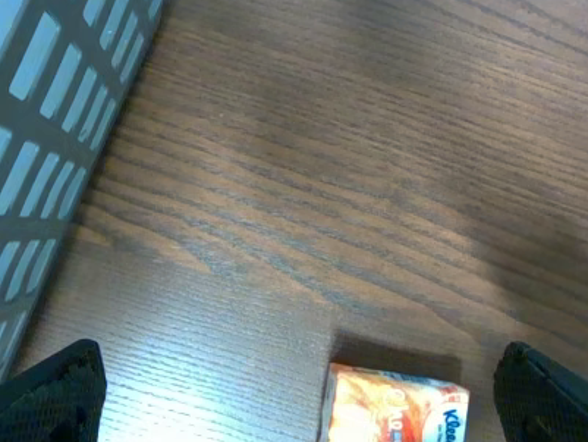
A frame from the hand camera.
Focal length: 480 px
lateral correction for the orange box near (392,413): Right
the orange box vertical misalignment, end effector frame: 5 inches down
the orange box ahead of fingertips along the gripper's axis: 4 inches
